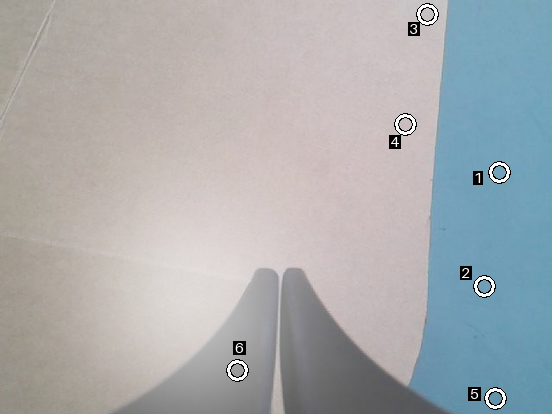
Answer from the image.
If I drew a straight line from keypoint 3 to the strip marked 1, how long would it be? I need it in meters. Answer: 0.129
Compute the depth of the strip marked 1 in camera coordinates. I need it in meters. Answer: 0.283
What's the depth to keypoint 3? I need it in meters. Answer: 0.319
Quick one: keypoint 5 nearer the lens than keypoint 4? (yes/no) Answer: Yes.
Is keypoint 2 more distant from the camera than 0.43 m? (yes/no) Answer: No.
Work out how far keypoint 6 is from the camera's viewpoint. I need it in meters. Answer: 0.071
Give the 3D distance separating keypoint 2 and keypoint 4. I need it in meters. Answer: 0.112
